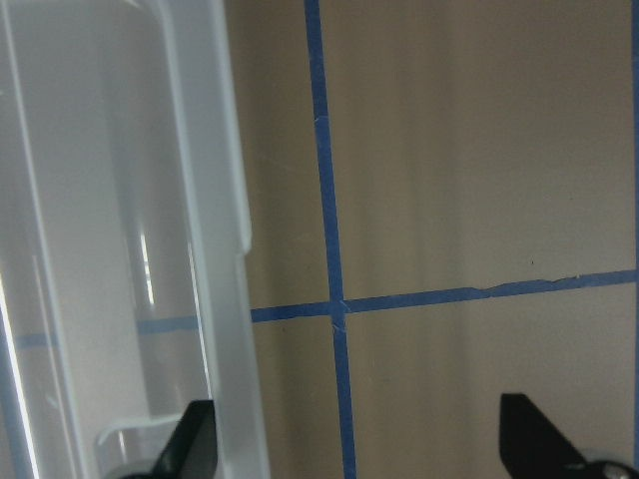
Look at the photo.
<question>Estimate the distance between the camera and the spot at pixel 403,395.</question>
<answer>35.6 centimeters.</answer>
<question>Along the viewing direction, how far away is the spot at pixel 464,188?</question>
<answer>33.9 centimeters.</answer>
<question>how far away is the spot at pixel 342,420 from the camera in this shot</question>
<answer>35.5 centimeters.</answer>
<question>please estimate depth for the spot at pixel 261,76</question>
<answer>31.8 centimeters.</answer>
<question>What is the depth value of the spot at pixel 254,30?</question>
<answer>31.4 centimeters.</answer>
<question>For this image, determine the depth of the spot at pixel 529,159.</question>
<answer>34.1 centimeters.</answer>
